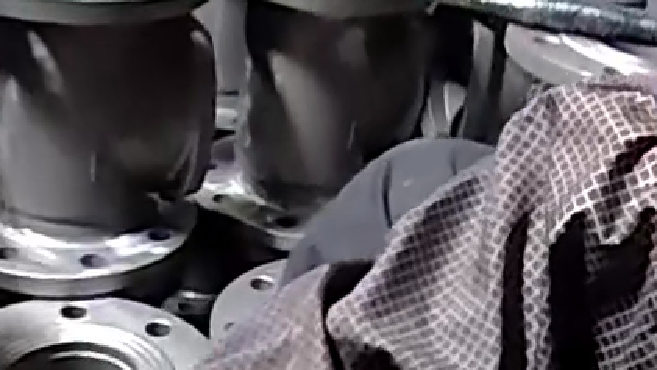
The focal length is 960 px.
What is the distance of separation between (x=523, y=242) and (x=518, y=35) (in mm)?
374

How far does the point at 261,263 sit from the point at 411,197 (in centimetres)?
38.1

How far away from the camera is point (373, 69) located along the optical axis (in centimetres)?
78.3

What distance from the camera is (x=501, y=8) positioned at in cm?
63.9

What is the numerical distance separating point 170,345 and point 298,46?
248 mm

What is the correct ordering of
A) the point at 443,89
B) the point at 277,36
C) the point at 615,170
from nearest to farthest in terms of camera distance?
the point at 615,170 → the point at 277,36 → the point at 443,89

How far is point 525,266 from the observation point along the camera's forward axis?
0.949ft

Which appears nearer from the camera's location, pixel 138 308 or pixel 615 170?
pixel 615 170

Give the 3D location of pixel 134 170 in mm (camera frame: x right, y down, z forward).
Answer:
(-150, -11, 748)

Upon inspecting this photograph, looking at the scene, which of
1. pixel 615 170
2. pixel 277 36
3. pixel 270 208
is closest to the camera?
pixel 615 170

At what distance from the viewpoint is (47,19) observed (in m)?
0.603

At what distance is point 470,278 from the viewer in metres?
0.294

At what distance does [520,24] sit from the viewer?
637 mm

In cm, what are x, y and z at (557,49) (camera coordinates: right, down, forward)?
(15.0, -8.9, 61.8)

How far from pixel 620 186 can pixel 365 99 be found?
1.803 ft

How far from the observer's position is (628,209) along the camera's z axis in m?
0.255

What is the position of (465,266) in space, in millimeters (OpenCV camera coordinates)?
(43, 26, 302)

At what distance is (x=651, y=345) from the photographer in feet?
0.840

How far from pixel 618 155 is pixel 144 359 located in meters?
0.473

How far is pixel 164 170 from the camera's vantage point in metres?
0.755

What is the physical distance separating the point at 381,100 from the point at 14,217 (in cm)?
30.7

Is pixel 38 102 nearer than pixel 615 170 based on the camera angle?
No

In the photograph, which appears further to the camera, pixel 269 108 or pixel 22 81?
pixel 269 108
